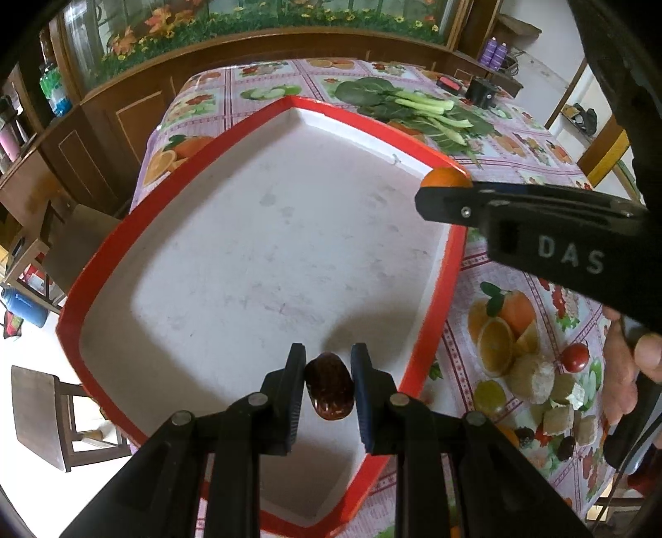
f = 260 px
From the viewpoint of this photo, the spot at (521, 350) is 6.3 inches away.
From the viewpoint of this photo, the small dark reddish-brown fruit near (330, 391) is 3.9 inches away.
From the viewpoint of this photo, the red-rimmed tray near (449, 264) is 6.0 inches away.
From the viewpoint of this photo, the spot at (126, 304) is 5.1 inches away.
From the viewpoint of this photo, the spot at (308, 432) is 4.7 inches away.
